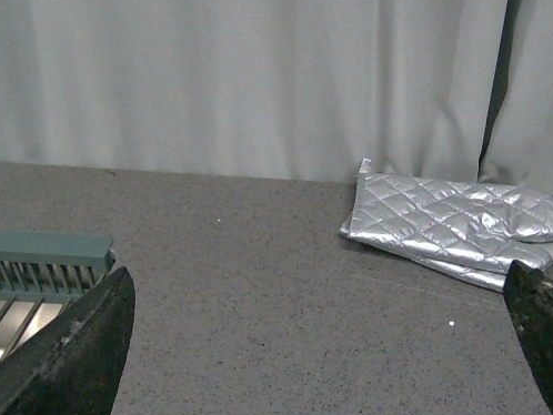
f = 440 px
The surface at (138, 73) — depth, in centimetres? 59.7
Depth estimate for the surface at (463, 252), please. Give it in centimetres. 49.3
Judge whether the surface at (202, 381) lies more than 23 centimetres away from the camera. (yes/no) yes
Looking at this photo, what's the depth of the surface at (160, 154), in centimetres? 66.4
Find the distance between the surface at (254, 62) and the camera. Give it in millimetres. 577
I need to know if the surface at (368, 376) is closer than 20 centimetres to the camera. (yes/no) no
